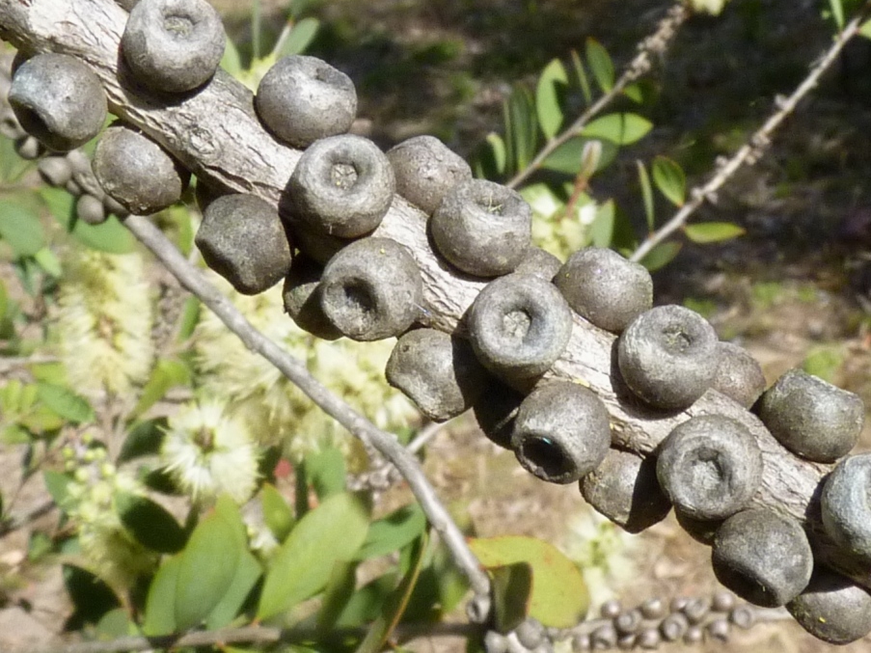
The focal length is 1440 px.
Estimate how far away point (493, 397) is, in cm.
11.9
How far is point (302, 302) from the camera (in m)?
0.120
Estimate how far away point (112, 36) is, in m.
0.116
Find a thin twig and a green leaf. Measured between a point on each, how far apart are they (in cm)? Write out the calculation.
Thin twig: at (316, 394), depth: about 14.3 cm
Green leaf: at (206, 566), depth: about 15.4 cm
Difference across the image: about 2.3 cm
Depth difference = 15.4 - 14.3 = 1.1 cm
Distance = sqrt(difference across the image^2 + depth difference^2) = sqrt(2.3^2 + 1.1^2) = 2.5 cm
